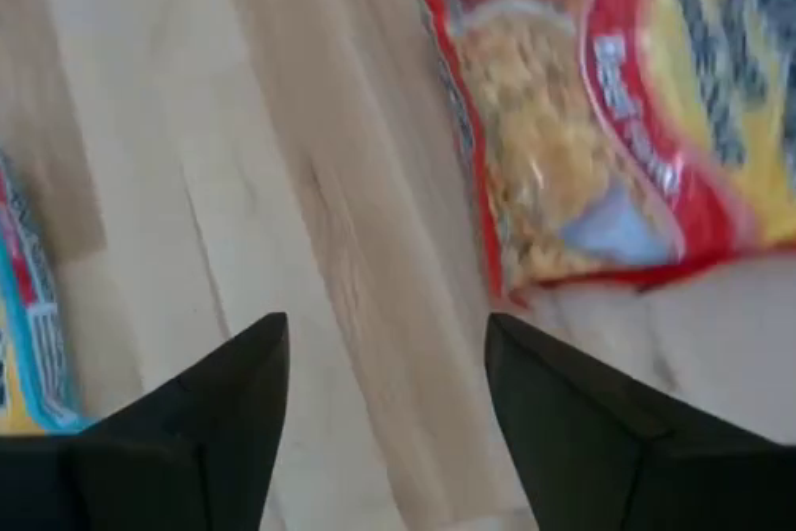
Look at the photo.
The vertical component of the red Maruchan noodle packet at column 644, row 72's offset from the gripper axis, in the wrist image, is 0.052 m up.
The sideways correction needed to align the end effector with the red Maruchan noodle packet at column 644, row 72 is 0.083 m to the right.
The gripper's remaining advance to be level with the red Maruchan noodle packet at column 644, row 72 is 0.069 m.
